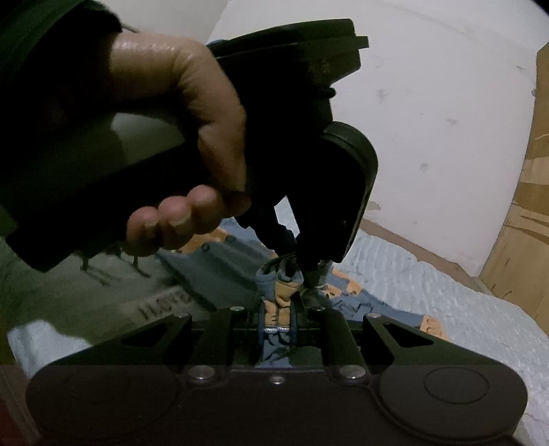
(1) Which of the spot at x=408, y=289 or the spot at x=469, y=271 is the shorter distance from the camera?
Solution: The spot at x=408, y=289.
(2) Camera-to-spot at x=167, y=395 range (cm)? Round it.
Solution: 4 cm.
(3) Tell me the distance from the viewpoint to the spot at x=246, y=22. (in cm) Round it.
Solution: 142 cm.
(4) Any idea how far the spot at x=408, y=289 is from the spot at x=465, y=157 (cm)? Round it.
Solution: 121 cm.
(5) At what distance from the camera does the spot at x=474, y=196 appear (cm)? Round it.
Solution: 110 cm.
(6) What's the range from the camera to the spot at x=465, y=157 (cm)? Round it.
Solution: 109 cm.
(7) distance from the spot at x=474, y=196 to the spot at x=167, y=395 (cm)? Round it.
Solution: 156 cm.
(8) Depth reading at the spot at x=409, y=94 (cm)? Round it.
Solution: 115 cm.
